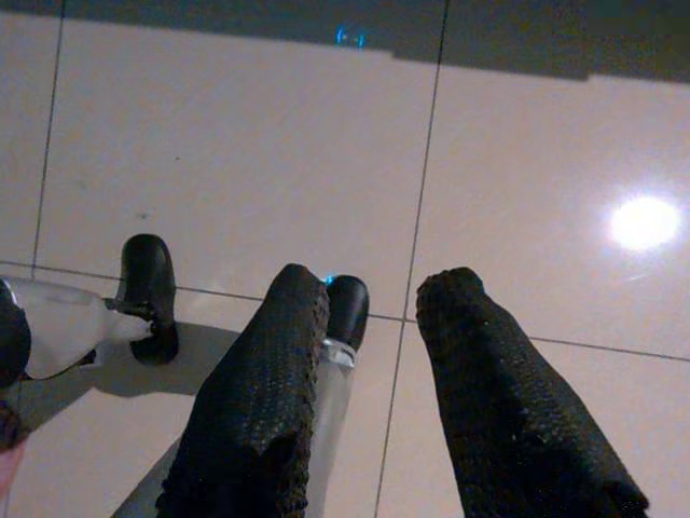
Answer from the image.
Q1. How far does point (597,175) sit from point (44,427)?
Options: 43.8 cm | 90.2 cm
A1. 90.2 cm

Q2. How far off is point (402,476) from point (18,201)?
Options: 38.7 cm | 71.1 cm
A2. 71.1 cm

Q3. Give me the range from the camera to point (44,94).
Options: 30.7 cm | 146.8 cm | 67.2 cm | 14.1 cm
A3. 67.2 cm

Q4. From this vantage point, how far off is point (597,175)?
Options: 292.8 cm | 134.7 cm | 62.0 cm
A4. 62.0 cm

Q5. point (402,476) further than 100 cm from cam
Options: Yes | No
A5. No

Q6. I'd like the distance from the camera to point (188,189).
Options: 65.3 cm | 35.5 cm
A6. 65.3 cm

Q7. How far is point (349,119) from where the picture was taken?
Options: 6.7 cm | 30.2 cm | 64.1 cm | 14.2 cm
A7. 64.1 cm

